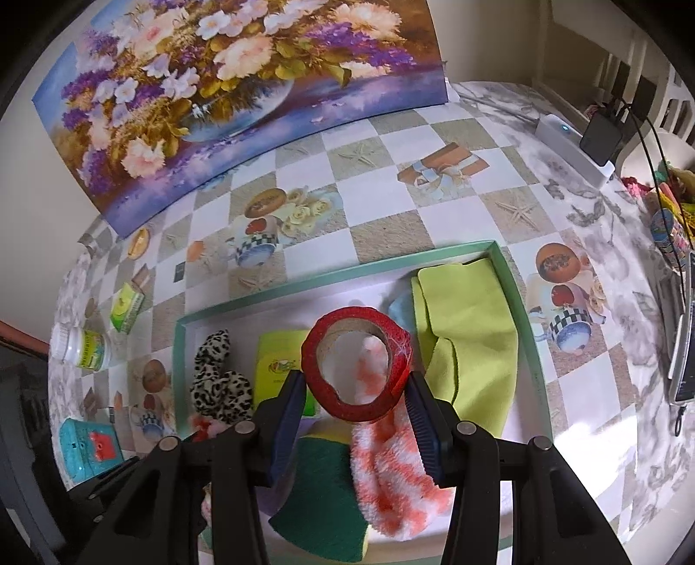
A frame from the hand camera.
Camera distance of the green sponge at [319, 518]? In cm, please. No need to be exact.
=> 14
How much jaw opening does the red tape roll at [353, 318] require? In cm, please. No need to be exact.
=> 5
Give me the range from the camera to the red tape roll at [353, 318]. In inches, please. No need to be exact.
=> 5
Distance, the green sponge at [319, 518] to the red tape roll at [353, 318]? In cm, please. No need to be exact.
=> 14
